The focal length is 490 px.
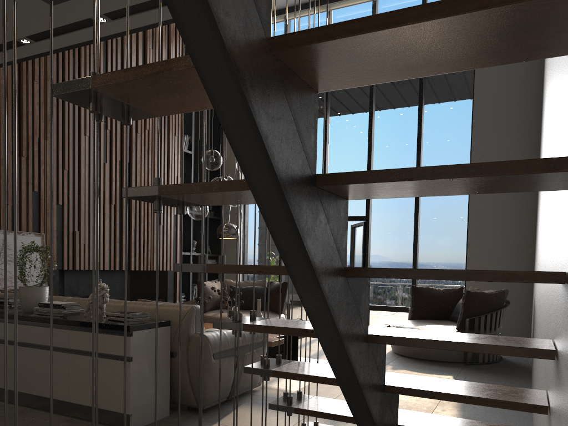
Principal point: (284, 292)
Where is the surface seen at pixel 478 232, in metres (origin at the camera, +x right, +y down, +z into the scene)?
(3.08, -0.95, 7.66)

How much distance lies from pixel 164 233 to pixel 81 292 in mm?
1657

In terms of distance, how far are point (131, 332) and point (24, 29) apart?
2.15m

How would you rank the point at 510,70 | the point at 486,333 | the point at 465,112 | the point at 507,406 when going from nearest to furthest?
the point at 507,406, the point at 486,333, the point at 510,70, the point at 465,112

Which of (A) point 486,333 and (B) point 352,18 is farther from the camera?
(B) point 352,18

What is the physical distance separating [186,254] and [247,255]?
1413 mm

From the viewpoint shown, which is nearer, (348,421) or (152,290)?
(348,421)

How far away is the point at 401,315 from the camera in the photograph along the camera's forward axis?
27.9ft

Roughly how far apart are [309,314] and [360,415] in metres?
0.58

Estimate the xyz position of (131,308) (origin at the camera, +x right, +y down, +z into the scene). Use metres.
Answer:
(-1.17, 0.12, 3.72)

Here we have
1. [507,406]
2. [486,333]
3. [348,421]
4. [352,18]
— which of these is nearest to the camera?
[507,406]

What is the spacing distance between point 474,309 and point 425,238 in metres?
2.77

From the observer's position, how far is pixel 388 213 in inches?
337

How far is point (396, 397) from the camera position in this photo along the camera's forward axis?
2032mm

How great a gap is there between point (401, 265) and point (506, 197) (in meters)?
1.97

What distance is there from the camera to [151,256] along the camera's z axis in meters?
7.81

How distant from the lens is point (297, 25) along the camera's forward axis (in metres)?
9.22

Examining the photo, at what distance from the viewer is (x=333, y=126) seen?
896 cm

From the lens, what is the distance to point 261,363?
2.20 metres

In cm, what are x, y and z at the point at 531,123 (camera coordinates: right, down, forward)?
(371, -252, 729)

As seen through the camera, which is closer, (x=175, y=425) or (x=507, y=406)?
(x=507, y=406)

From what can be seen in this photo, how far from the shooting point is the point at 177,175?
8.31m

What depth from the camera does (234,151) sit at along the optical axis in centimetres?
98
